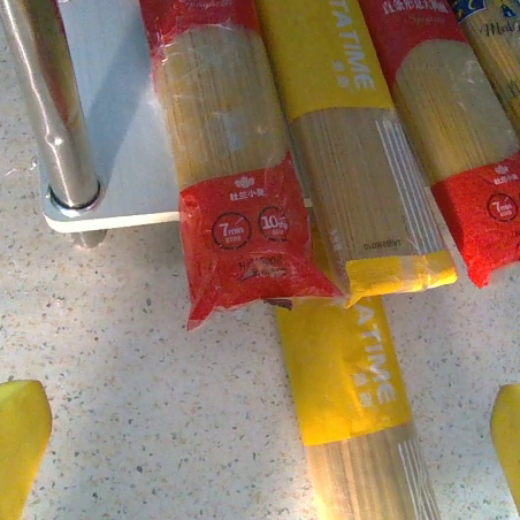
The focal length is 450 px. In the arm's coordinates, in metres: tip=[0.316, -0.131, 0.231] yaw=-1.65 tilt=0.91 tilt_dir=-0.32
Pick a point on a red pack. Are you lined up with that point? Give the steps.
Red pack: at (245, 229)
Going straight down, the gripper lands at: (171, 423)
Offset right in the picture ≈ 0.021 m
Offset up in the picture ≈ 0.094 m
Picture right, in the arm's axes = (cos(yaw), sin(yaw)) = (cos(-1.65), sin(-1.65)) = (-0.079, -0.997)
Picture up, in the arm's axes = (-sin(yaw), cos(yaw)) = (0.997, -0.079)
Move = offset right × picture right + offset up × picture up = 0.021 × (-0.079, -0.997) + 0.094 × (0.997, -0.079) = (0.092, -0.028) m
New position = tip + move = (0.316, -0.131) + (0.092, -0.028) = (0.408, -0.159) m
Distance to move = √(0.092² + (-0.028)²) = 0.096 m
Lined up (within 0.02 m)? 0.096 ≥ 0.02, so no
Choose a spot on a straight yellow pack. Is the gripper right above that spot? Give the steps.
Straight yellow pack: at (360, 168)
Going straight down, the gripper lands at: (171, 423)
Offset right in the picture ≈ 0.097 m
Offset up in the picture ≈ 0.152 m
Picture right, in the arm's axes = (cos(yaw), sin(yaw)) = (cos(-1.65), sin(-1.65)) = (-0.079, -0.997)
Picture up, in the arm's axes = (-sin(yaw), cos(yaw)) = (0.997, -0.079)
Move = offset right × picture right + offset up × picture up = 0.097 × (-0.079, -0.997) + 0.152 × (0.997, -0.079) = (0.144, -0.109) m
New position = tip + move = (0.316, -0.131) + (0.144, -0.109) = (0.460, -0.240) m
Distance to move = √(0.144² + (-0.109)²) = 0.181 m
Lined up (within 0.02 m)? 0.181 ≥ 0.02, so no
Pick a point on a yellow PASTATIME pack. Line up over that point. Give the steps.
Yellow PASTATIME pack: at (314, 30)
Going straight down, the gripper lands at: (171, 423)
Offset right in the picture ≈ 0.069 m
Offset up in the picture ≈ 0.259 m
Picture right, in the arm's axes = (cos(yaw), sin(yaw)) = (cos(-1.65), sin(-1.65)) = (-0.079, -0.997)
Picture up, in the arm's axes = (-sin(yaw), cos(yaw)) = (0.997, -0.079)
Move = offset right × picture right + offset up × picture up = 0.069 × (-0.079, -0.997) + 0.259 × (0.997, -0.079) = (0.253, -0.089) m
New position = tip + move = (0.316, -0.131) + (0.253, -0.089) = (0.569, -0.220) m
Distance to move = √(0.253² + (-0.089)²) = 0.268 m
Already lined up (within 0.02 m)? 0.268 ≥ 0.02, so no
